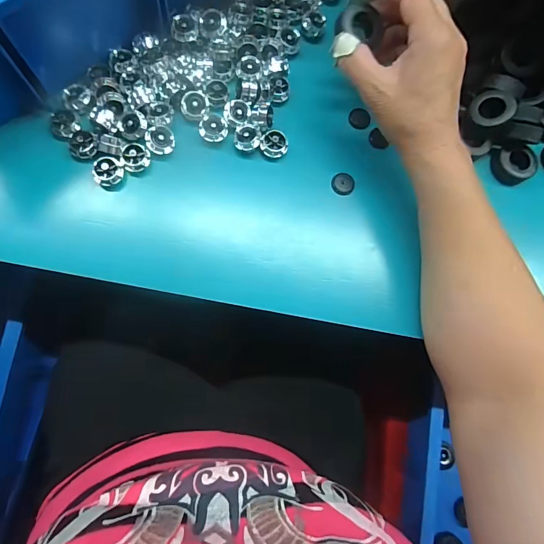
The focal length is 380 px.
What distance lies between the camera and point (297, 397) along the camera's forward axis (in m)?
0.562

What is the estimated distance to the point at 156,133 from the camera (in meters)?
0.320

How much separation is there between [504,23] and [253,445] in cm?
48.7

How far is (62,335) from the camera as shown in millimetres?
481

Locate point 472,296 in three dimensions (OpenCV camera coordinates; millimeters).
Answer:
(145, 17, 283)

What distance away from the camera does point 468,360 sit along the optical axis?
0.285 metres

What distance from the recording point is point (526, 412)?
9.98 inches

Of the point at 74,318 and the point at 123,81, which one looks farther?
the point at 74,318

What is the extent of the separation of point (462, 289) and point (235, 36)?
298mm

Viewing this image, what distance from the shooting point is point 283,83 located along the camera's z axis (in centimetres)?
35.3

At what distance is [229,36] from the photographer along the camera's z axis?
1.131ft

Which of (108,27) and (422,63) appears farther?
(108,27)

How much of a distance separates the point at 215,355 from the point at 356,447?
0.228 meters

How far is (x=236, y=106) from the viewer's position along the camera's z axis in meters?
0.336

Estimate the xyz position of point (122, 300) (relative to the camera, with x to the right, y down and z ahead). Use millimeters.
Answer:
(-209, 37, 516)

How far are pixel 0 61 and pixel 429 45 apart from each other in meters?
0.310

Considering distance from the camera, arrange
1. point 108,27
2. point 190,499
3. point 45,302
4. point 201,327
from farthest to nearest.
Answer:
1. point 201,327
2. point 45,302
3. point 108,27
4. point 190,499

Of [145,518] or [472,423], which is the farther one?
[472,423]

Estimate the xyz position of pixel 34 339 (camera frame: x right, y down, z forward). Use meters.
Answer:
(-0.301, 0.083, 0.466)

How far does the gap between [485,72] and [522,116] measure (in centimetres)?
5.8

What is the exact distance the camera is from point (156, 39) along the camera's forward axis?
338 mm

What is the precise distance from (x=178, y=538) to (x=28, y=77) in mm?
351

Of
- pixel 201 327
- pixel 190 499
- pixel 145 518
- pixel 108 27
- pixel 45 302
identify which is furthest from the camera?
pixel 201 327
